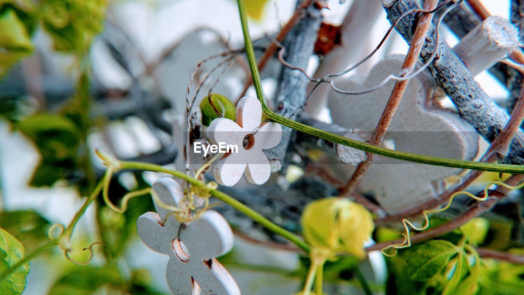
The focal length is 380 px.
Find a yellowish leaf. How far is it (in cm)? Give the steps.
Pixel: (337, 225)
Opposite edges: (301, 218), (371, 233)
Size in pixels = √((371 - 301)² + (233 - 218)²) = 72 px
Real size ≈ 2.5 cm
Distance from the camera = focal length · real size / size in pixels = 380 · 2.5 / 72 = 13.2 cm
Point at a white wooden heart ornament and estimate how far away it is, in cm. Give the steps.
Pixel: (404, 136)
Opposite edges: (364, 78), (440, 192)
Size in pixels = √((440 - 364)² + (192 - 78)²) = 137 px
Real size ≈ 7.1 cm
Distance from the camera = focal length · real size / size in pixels = 380 · 7.1 / 137 = 19.7 cm
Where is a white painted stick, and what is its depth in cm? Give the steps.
Pixel: (487, 44)
Opposite edges: (462, 61), (513, 26)
Size in pixels = √((513 - 462)² + (61 - 26)²) = 62 px
Real size ≈ 2.8 cm
Distance from the camera = focal length · real size / size in pixels = 380 · 2.8 / 62 = 17.2 cm
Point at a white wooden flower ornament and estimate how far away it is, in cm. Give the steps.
Pixel: (245, 144)
Opposite edges: (235, 184), (252, 97)
Size in pixels = √((252 - 235)² + (184 - 97)²) = 89 px
Real size ≈ 3.7 cm
Distance from the camera = focal length · real size / size in pixels = 380 · 3.7 / 89 = 15.8 cm
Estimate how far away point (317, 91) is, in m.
0.25
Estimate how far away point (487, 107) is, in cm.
17.8
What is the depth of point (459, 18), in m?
0.20
